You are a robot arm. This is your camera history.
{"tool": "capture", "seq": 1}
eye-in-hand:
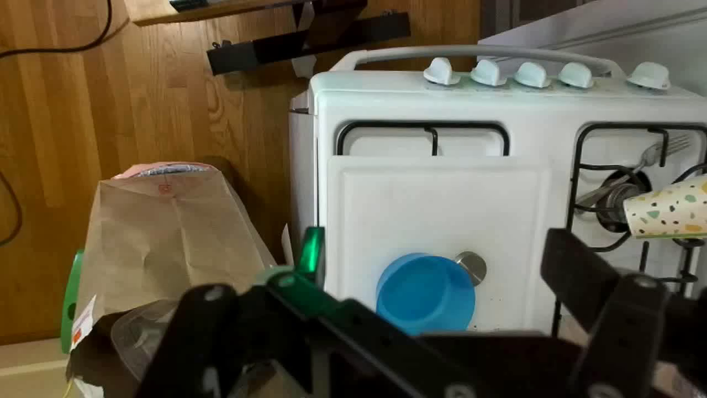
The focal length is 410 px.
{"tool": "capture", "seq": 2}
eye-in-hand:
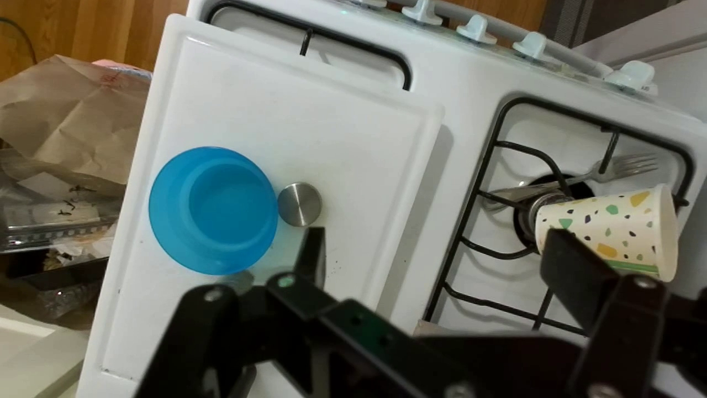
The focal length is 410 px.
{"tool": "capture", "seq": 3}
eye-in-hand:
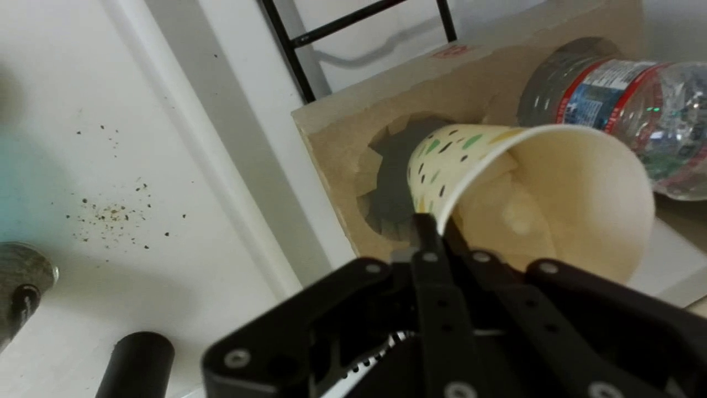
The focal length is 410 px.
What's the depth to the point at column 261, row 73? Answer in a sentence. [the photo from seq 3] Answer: Along the camera's viewing axis, the point at column 261, row 73 is 1.0 feet out.
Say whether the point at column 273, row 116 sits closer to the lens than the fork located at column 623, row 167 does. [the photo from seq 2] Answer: yes
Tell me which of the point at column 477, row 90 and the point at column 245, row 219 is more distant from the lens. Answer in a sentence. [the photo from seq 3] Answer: When the point at column 477, row 90 and the point at column 245, row 219 are compared by camera distance, the farther is the point at column 245, row 219.
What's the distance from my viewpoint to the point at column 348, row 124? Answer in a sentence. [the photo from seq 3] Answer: The depth of the point at column 348, row 124 is 0.7 feet.
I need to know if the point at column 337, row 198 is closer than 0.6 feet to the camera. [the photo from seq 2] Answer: no
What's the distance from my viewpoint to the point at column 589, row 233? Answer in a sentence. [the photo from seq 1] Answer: As far as I can tell, the point at column 589, row 233 is 2.0 feet from the camera.
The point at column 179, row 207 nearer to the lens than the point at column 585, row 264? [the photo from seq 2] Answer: no
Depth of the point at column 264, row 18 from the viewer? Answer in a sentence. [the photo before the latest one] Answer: The scene depth at the point at column 264, row 18 is 1.4 feet.
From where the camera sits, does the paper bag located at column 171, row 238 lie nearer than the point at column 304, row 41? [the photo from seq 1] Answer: yes
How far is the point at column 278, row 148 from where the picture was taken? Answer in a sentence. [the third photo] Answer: Relative to the camera, the point at column 278, row 148 sits at a depth of 1.0 feet.
